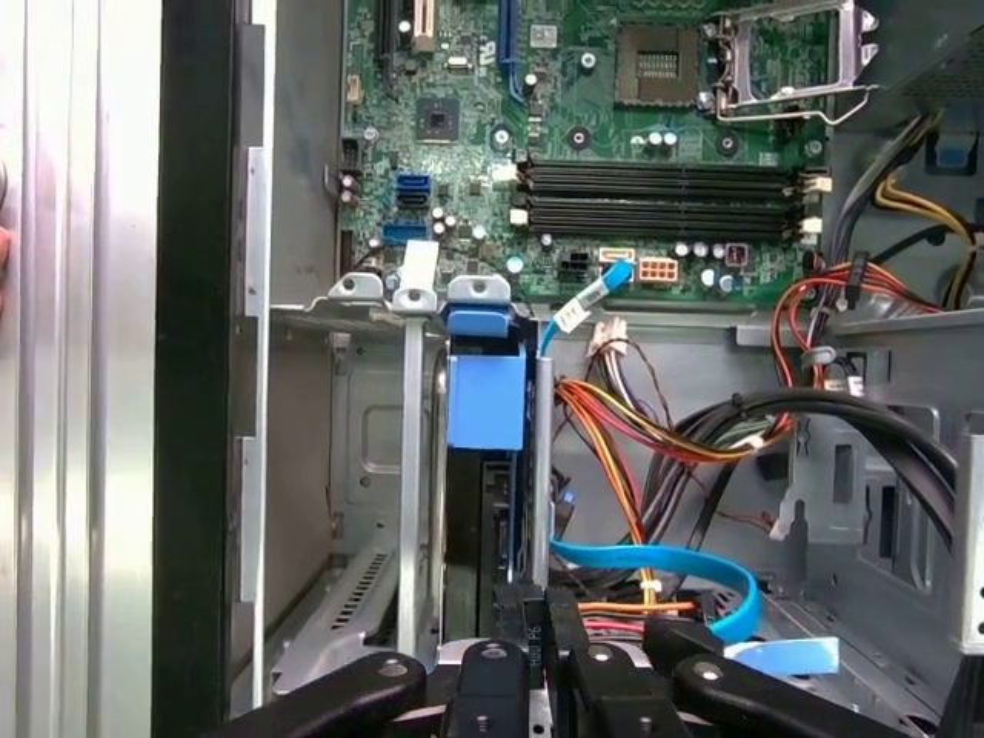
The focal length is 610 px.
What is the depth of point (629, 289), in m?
0.312
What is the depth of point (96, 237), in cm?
33.0
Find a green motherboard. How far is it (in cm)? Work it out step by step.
Position in the image: (534, 137)
Endpoints: (342, 152), (824, 152)
Apparent size = 824 - 342 = 482 px
True size ≈ 24.5 cm
Depth = focal length * true size / apparent size = 610 * 24.5 / 482 = 31.0 cm
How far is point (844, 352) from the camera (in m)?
0.285
